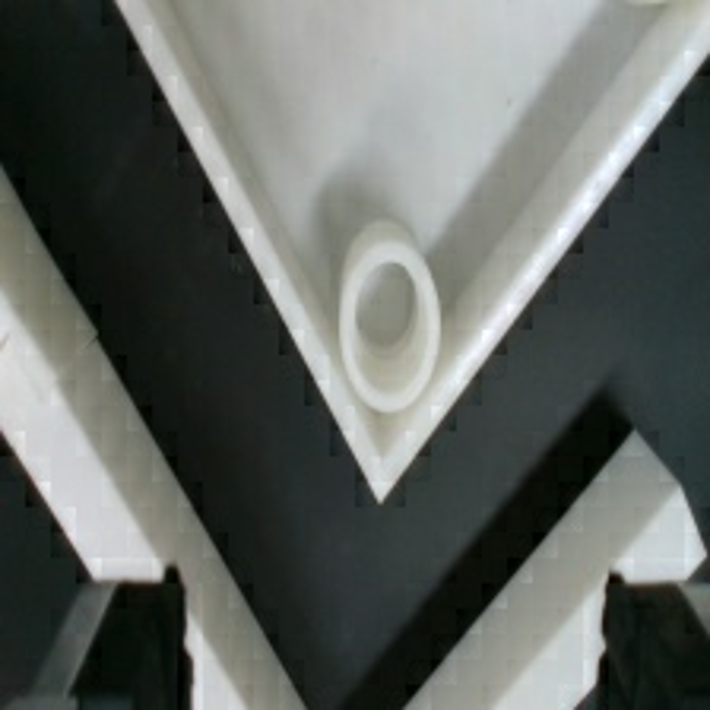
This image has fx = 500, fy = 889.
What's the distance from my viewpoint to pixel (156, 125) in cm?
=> Depth: 17.7 centimeters.
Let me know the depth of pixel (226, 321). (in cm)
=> Approximately 19.0 centimeters.
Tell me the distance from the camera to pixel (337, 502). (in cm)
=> Depth: 20.4 centimeters.
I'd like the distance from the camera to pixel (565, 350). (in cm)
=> Somewhere near 19.8 centimeters.
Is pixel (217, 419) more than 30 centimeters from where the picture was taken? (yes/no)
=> no
